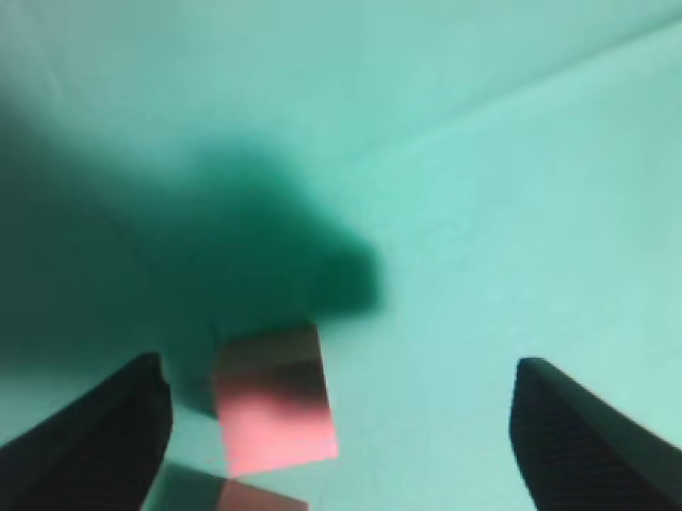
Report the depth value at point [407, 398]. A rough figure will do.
~18 cm.
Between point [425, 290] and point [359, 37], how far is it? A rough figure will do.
~8 cm.
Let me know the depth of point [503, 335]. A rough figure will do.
~17 cm.
